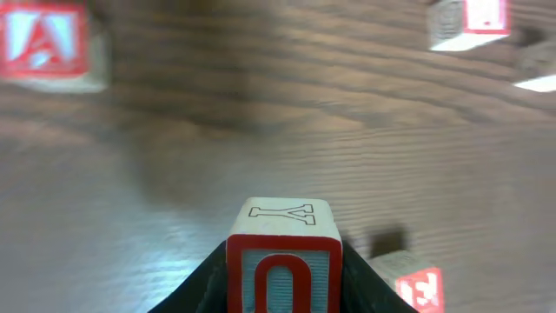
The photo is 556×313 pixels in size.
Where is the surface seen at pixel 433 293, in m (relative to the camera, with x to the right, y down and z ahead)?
(0.095, 0.084, 0.173)

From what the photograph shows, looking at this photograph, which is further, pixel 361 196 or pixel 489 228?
pixel 489 228

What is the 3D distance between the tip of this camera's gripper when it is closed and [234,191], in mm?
78

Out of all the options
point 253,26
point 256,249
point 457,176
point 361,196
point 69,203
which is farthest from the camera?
point 457,176

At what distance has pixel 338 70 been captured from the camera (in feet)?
0.60

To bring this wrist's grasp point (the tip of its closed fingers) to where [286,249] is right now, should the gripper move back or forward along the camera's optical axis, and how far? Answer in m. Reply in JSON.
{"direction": "back", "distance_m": 0.023}

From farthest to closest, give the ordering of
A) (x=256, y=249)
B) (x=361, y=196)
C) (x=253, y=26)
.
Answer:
(x=361, y=196)
(x=253, y=26)
(x=256, y=249)

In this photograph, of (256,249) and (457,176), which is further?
(457,176)

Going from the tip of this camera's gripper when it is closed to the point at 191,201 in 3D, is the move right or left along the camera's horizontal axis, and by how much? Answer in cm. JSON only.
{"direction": "left", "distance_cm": 5.0}

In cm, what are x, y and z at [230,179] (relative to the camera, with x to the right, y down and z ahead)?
(-2.9, 1.3, 16.7)

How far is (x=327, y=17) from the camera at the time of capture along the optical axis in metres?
0.18

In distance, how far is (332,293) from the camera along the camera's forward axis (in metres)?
0.07

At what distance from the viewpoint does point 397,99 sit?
0.20 metres

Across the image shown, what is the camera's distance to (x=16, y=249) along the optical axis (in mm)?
140

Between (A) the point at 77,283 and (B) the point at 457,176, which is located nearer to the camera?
(A) the point at 77,283

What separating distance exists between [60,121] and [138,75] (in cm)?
4.5

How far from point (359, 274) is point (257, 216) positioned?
3.3cm

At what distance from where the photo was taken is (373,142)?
0.19 meters

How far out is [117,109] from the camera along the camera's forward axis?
0.15 meters

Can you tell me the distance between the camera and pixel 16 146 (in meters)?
0.14

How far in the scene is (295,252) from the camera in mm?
73

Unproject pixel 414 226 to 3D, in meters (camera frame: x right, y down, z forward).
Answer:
(0.097, 0.050, 0.203)

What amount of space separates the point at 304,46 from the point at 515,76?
0.577ft

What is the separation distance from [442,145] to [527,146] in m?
0.09

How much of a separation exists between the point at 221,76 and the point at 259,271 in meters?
0.12

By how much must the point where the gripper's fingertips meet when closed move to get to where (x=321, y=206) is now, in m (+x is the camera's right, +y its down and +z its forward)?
(0.015, -0.017, 0.001)

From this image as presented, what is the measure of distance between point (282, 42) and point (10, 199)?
0.17 metres
